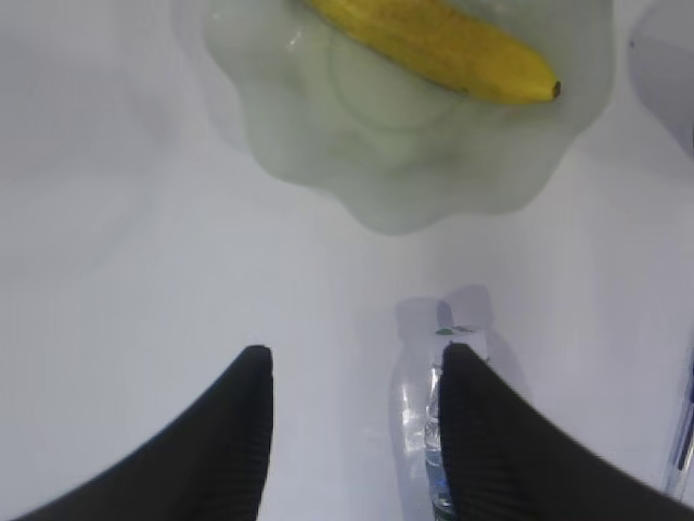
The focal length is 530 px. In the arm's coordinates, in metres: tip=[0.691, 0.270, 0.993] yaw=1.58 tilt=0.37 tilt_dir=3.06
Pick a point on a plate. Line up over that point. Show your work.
Plate: at (400, 163)
Spot straight below the gripper: (339, 292)
Gap right in the picture ≈ 0.038 m
Gap up in the picture ≈ 0.083 m
Picture right, in the arm's axes = (cos(yaw), sin(yaw)) = (cos(1.58), sin(1.58)) = (-0.009, 1.000)
Picture up, in the arm's axes = (-sin(yaw), cos(yaw)) = (-1.000, -0.009)
Move = gap right × picture right + gap up × picture up = 0.038 × (-0.009, 1.000) + 0.083 × (-1.000, -0.009) = (-0.083, 0.037) m
Target = tip + move = (0.691, 0.270) + (-0.083, 0.037) = (0.608, 0.307) m
Distance to move = √((-0.083)² + 0.037²) = 0.091 m
Lined up before moving (within 0.02 m)? 0.091 ≥ 0.02, so no
